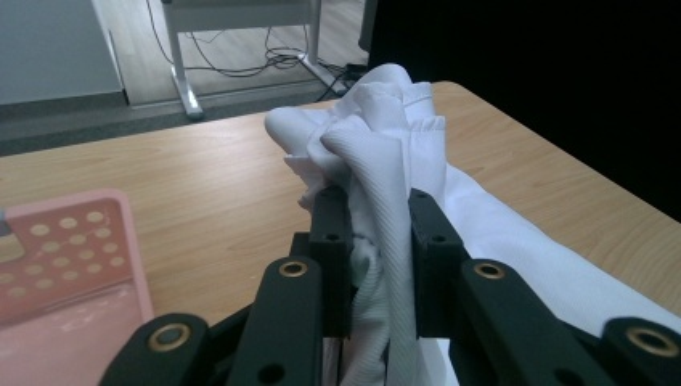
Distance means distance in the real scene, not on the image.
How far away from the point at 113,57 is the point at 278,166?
4.990 feet

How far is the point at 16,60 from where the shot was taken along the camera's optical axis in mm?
1302

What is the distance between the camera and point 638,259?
0.357m

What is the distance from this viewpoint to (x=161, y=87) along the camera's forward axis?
1.746 meters

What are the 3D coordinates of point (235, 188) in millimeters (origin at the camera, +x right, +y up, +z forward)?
(-111, 5, 368)

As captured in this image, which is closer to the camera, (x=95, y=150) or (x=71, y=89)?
(x=95, y=150)

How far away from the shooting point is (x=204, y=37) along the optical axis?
7.420ft

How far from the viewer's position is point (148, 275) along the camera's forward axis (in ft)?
0.927

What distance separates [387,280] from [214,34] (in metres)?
2.623

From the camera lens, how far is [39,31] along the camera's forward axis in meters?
1.279

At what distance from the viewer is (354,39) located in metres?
2.564

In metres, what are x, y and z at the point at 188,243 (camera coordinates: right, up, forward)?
(-0.135, -0.045, 0.310)

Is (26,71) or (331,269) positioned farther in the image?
(26,71)

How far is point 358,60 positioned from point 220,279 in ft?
7.219

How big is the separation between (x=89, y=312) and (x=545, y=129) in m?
1.054

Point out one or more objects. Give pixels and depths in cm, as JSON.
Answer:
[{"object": "white garment", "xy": [386, 185], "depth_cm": 8.8}]

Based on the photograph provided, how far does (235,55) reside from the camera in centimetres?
212.9
